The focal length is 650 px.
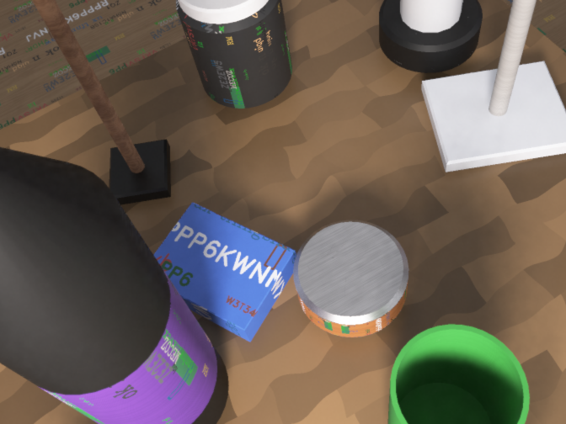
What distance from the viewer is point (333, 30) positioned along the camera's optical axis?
0.646m

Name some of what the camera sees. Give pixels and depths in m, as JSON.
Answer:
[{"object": "can", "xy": [351, 278], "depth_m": 0.468}, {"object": "box", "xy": [225, 269], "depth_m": 0.495}]

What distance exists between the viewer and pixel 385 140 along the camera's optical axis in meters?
0.570

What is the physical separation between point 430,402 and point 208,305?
0.173 m

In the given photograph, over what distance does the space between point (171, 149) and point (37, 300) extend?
35.4 centimetres

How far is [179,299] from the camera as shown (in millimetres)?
370

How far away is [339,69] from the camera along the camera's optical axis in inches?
24.35

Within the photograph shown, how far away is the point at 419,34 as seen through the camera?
581mm

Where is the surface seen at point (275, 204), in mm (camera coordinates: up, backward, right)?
(7, -550, -6)

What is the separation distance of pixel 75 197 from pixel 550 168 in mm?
410

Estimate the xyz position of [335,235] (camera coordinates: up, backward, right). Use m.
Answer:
(-0.017, -0.488, 0.040)

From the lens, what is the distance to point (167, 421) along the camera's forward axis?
0.398 metres

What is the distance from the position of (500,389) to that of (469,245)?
145 millimetres

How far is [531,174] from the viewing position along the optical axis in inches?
20.99

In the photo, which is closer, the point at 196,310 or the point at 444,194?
the point at 196,310

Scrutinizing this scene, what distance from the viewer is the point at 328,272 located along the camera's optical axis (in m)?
0.473

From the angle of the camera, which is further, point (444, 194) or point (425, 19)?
point (425, 19)

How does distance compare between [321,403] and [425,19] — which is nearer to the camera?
[321,403]
